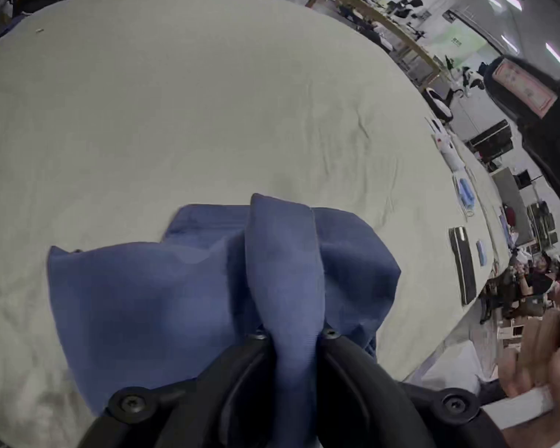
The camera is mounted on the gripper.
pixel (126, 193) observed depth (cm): 14.1
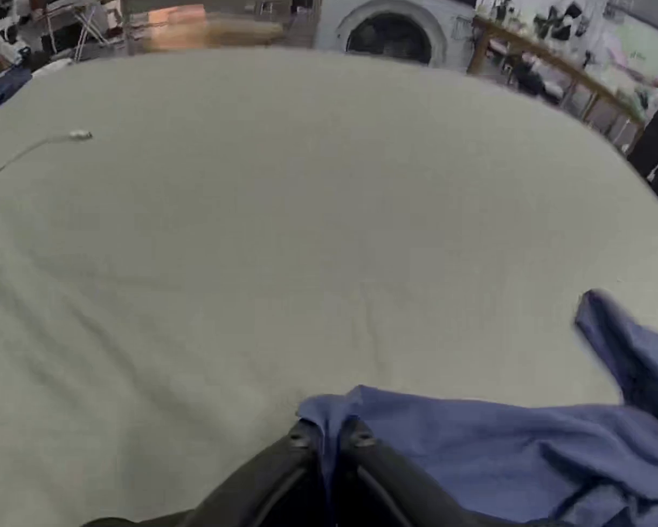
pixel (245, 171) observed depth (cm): 25.8
